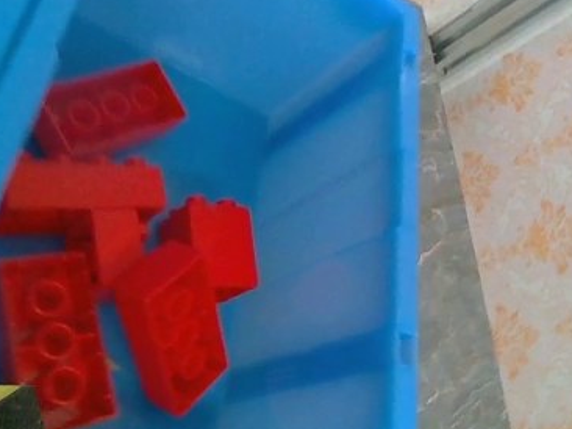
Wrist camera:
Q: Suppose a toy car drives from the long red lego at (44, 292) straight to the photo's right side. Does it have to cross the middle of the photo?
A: yes
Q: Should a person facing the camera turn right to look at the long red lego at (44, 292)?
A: yes
